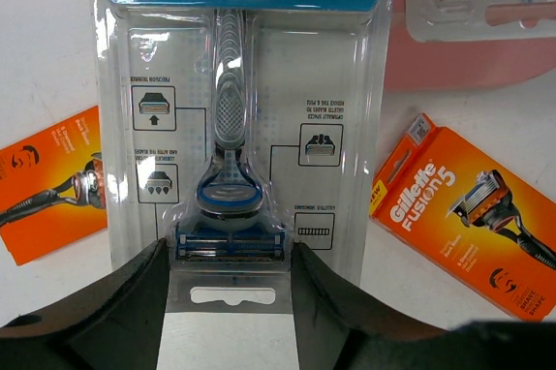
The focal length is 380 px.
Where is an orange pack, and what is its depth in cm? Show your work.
Pixel: (448, 200)
Edge pixels: (445, 270), (512, 172)
Size in the image = √((512 - 445)² + (270 - 172)²) = 119 px
Physical size ≈ 10.2 cm
Distance = focal length · physical size / size in the image = 380 · 10.2 / 119 = 32.6 cm
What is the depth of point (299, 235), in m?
0.149
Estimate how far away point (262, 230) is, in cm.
14.1
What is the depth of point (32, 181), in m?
0.330
